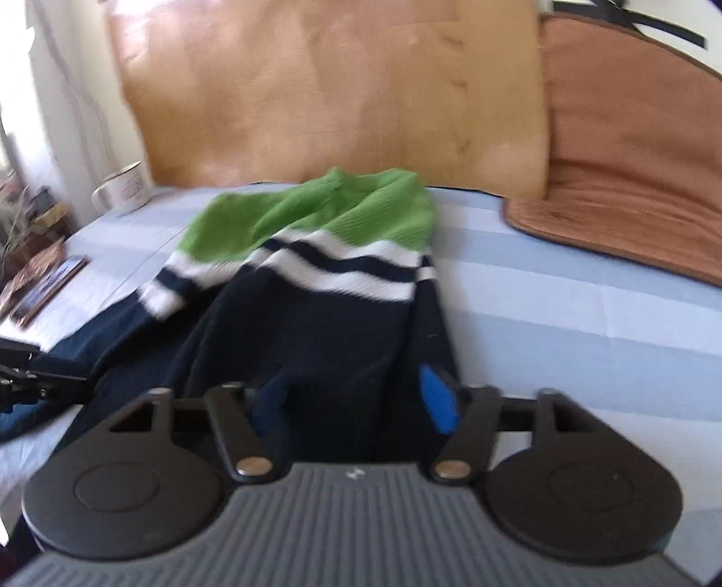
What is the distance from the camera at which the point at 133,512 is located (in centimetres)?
4.0

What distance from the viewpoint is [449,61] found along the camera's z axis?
0.878 feet

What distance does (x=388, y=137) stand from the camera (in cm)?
34.4

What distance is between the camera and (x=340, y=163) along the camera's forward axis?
0.389m

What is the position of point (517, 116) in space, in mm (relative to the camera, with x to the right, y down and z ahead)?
(153, -180, 269)

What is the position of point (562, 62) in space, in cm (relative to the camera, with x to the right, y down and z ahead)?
(19.1, -22.5, 21.6)

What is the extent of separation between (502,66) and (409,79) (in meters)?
0.100

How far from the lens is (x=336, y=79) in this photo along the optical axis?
32.6 cm

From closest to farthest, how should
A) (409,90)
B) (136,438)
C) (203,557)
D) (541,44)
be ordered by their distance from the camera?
(203,557) < (136,438) < (541,44) < (409,90)

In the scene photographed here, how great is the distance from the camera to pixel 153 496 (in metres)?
0.045

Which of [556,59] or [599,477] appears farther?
[556,59]

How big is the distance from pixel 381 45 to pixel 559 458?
0.381m

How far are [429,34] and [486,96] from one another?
88 mm

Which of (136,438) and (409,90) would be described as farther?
(409,90)

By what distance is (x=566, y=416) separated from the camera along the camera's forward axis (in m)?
0.073

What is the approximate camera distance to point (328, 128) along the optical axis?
0.367 meters

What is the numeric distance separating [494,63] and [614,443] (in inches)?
13.13
